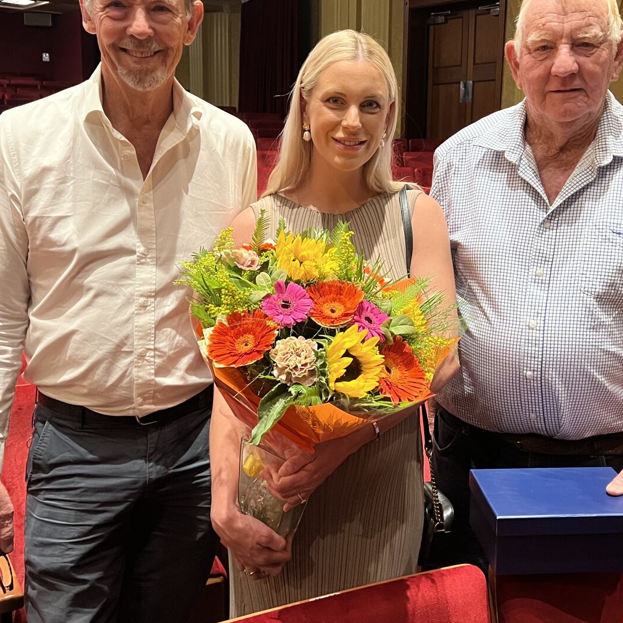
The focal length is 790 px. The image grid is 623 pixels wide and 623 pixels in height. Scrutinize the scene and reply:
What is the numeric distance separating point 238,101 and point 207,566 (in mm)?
11270

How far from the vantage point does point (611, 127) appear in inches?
53.7

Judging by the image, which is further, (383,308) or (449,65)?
(449,65)

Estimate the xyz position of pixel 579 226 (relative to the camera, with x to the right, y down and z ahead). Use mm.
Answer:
(455, -145, 1329)

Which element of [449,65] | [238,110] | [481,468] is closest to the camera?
[481,468]

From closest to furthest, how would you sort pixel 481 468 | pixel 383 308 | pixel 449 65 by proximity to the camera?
pixel 383 308, pixel 481 468, pixel 449 65

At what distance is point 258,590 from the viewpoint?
1.23 m

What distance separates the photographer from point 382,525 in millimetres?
1210

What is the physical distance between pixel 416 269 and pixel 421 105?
8.36m

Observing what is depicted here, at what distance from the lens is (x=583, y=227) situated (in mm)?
1324

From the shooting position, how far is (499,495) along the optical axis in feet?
3.63

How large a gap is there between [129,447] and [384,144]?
64 cm

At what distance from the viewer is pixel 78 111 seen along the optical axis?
1.31 metres

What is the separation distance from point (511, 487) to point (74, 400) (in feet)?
2.32

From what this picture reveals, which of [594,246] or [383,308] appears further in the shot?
[594,246]

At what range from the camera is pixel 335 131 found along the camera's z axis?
3.90 feet

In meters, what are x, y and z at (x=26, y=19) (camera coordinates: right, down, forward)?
(-5.20, -5.35, 14.70)

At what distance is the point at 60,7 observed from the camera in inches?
534

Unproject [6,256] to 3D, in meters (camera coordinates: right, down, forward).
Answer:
(-0.48, -0.09, 1.29)

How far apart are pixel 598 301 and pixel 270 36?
10.2 metres

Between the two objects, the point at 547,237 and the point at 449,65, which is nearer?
the point at 547,237

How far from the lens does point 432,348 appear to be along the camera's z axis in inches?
37.3

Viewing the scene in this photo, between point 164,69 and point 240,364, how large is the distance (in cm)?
63
